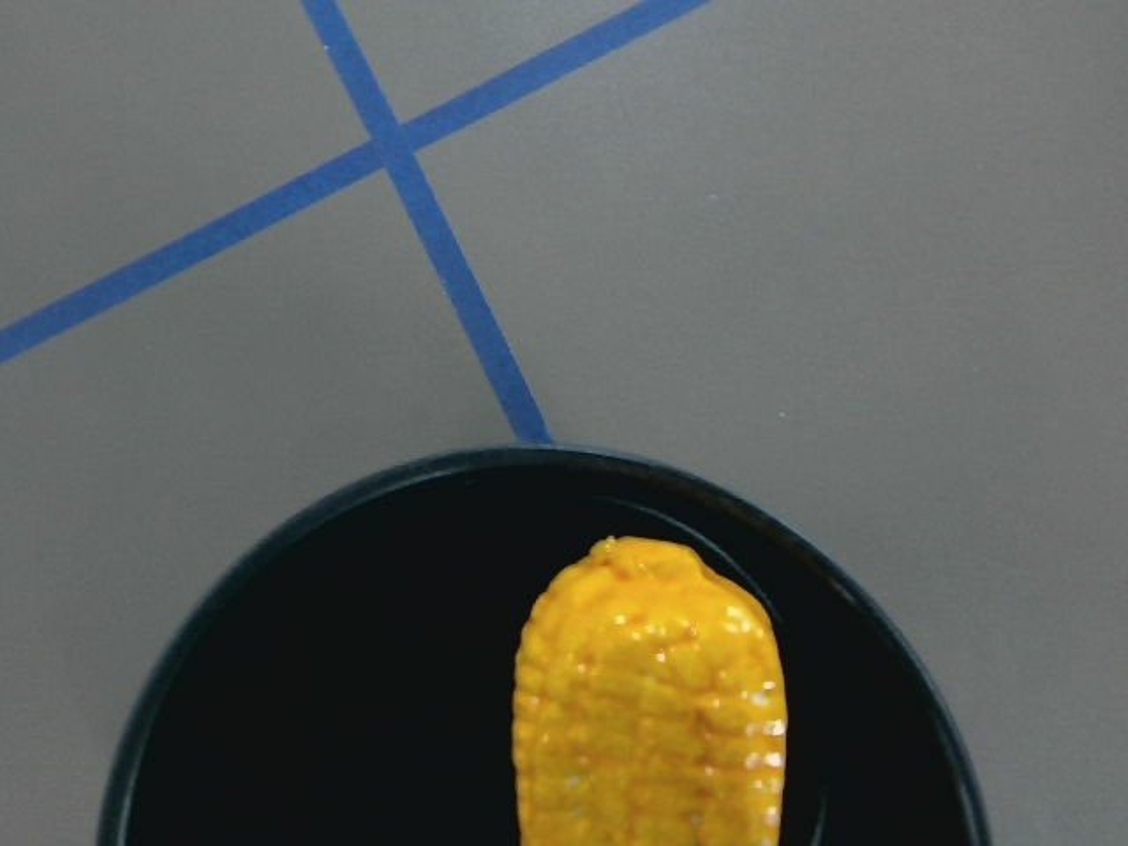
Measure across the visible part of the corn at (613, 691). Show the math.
Real size ≈ 5.4 cm
Endpoints: (513, 691), (785, 691)
Size in pixels = 785 - 513 = 272 px
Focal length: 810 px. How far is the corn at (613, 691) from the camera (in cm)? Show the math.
Distance from the camera = focal length * real size / size in pixels = 810 * 5.4 / 272 = 16.1 cm
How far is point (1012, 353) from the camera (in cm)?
24.1
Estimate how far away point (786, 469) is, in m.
0.242
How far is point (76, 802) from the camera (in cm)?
24.7
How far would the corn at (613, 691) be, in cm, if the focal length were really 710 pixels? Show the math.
Distance from the camera = focal length * real size / size in pixels = 710 * 5.4 / 272 = 14.1 cm
